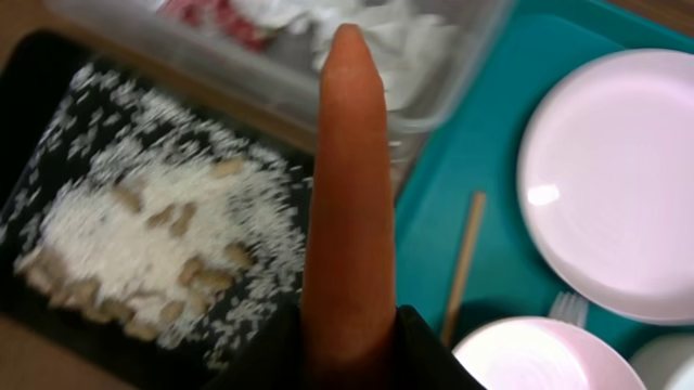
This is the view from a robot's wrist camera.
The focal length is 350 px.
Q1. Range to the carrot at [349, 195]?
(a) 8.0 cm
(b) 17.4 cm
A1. (a) 8.0 cm

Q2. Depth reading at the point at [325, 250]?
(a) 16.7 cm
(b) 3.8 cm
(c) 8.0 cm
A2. (c) 8.0 cm

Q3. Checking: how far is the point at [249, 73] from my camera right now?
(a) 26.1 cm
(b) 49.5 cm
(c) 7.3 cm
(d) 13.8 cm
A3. (a) 26.1 cm

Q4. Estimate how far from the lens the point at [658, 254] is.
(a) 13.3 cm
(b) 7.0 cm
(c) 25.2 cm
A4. (c) 25.2 cm

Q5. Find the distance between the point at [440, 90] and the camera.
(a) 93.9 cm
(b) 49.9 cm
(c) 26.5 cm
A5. (c) 26.5 cm

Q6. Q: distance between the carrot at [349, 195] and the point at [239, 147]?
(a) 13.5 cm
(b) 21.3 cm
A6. (b) 21.3 cm

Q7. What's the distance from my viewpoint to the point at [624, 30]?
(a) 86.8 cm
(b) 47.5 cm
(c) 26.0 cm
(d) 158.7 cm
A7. (c) 26.0 cm

